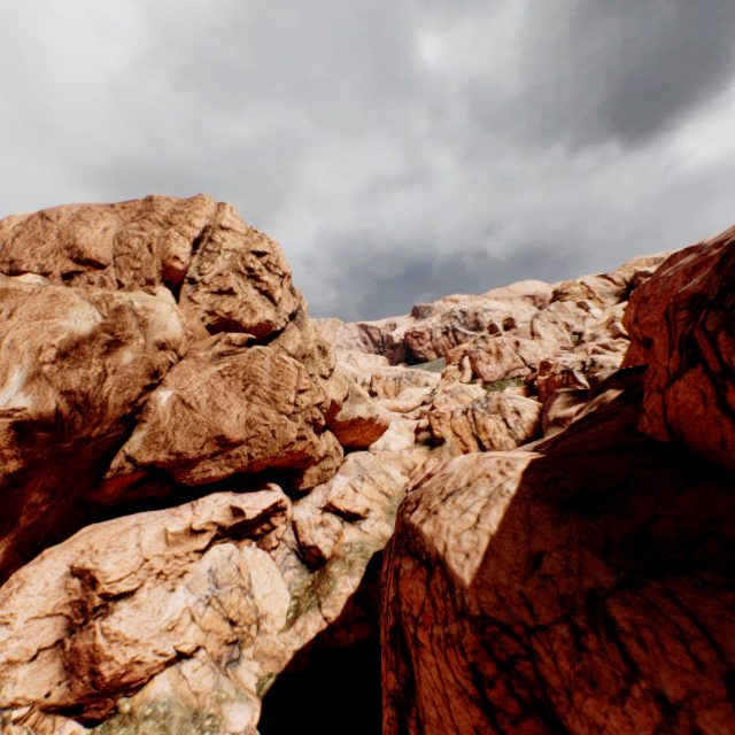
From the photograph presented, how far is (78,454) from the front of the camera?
18312mm

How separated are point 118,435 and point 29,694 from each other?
1147 centimetres

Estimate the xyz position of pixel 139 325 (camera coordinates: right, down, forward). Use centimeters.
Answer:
(-1349, -248, 2175)

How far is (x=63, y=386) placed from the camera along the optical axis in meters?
16.3

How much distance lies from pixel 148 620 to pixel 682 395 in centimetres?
2521

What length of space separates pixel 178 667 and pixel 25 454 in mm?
14069

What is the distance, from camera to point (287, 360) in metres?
27.6

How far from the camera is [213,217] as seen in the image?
30188 mm

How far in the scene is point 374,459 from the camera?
35.4m

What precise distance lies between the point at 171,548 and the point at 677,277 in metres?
27.2

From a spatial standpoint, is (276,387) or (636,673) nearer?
(636,673)

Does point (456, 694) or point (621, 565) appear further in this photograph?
point (456, 694)

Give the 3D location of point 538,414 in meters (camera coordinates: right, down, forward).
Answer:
(18.19, 4.96, 39.19)

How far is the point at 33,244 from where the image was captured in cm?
2542

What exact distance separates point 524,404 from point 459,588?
33503mm

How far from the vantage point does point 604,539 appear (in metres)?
8.29

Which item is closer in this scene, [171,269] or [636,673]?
[636,673]

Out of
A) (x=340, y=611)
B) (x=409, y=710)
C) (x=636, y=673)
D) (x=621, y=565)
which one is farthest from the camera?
(x=340, y=611)

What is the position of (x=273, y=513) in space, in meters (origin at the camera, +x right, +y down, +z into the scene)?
(-7.18, 11.22, 28.17)

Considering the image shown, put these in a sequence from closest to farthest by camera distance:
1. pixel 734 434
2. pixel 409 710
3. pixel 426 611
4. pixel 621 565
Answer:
pixel 621 565
pixel 734 434
pixel 426 611
pixel 409 710

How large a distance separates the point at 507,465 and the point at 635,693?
5.87 metres

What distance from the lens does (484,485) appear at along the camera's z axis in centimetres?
1152

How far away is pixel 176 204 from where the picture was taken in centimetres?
3016
